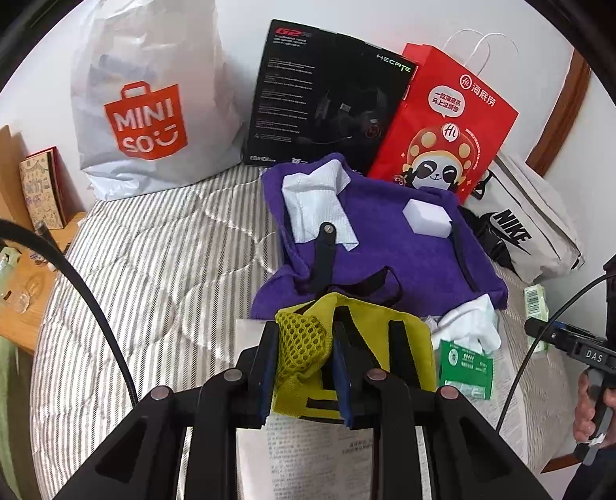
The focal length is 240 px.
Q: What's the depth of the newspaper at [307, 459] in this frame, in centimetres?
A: 13.4 centimetres
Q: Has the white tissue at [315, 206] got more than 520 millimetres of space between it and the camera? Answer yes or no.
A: No
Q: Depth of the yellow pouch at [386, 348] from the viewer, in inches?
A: 5.0 inches
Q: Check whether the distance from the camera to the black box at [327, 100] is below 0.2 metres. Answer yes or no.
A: No
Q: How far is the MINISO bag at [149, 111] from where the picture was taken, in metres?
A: 0.175 metres
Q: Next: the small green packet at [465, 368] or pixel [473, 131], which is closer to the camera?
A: The small green packet at [465, 368]
